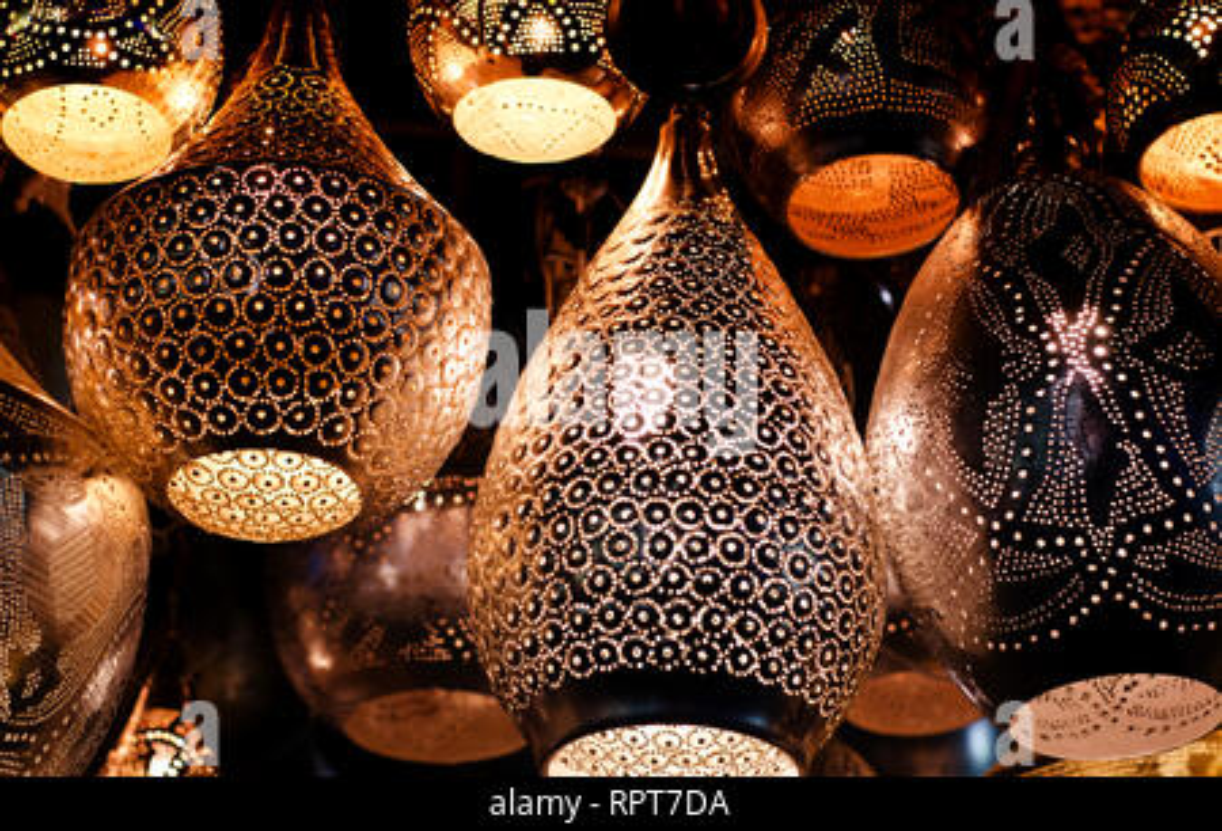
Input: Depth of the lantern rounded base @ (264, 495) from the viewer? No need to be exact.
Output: It's about 6 ft away.
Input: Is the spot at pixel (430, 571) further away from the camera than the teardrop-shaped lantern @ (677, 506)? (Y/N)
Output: Y.
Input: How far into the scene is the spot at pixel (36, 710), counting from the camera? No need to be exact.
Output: 5 ft, roughly.
